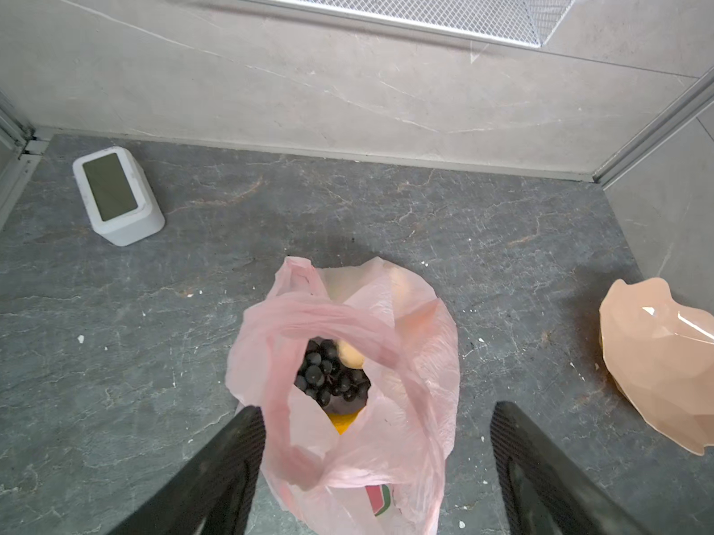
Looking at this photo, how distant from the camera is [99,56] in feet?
1.507

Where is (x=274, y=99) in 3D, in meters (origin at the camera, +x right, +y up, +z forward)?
(-0.139, 0.271, 0.517)

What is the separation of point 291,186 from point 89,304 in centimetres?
32.7

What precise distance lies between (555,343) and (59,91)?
35.40 inches

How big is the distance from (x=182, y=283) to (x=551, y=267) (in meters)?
0.641

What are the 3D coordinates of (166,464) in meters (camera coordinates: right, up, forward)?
(-0.221, -0.215, 0.379)

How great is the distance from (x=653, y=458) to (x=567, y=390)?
148 mm

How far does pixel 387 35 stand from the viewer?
1.414 ft

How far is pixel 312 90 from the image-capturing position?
1.654ft

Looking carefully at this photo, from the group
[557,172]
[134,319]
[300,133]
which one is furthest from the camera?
[557,172]

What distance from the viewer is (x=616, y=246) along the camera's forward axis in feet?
1.954

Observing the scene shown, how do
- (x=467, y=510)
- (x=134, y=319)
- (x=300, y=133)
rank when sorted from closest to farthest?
(x=467, y=510) < (x=134, y=319) < (x=300, y=133)

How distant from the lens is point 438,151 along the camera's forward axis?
0.623 m

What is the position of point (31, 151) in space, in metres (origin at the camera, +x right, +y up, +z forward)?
(-0.551, 0.185, 0.548)

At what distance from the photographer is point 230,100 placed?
518mm

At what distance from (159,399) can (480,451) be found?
0.429 meters

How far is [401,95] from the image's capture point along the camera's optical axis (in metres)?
0.513

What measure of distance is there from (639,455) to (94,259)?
33.70 inches

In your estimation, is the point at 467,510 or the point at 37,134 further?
the point at 37,134

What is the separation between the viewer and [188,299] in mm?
456

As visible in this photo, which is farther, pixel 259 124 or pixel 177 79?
pixel 259 124

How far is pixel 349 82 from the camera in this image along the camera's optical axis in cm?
49.2

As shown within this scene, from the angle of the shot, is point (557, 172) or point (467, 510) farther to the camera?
point (557, 172)
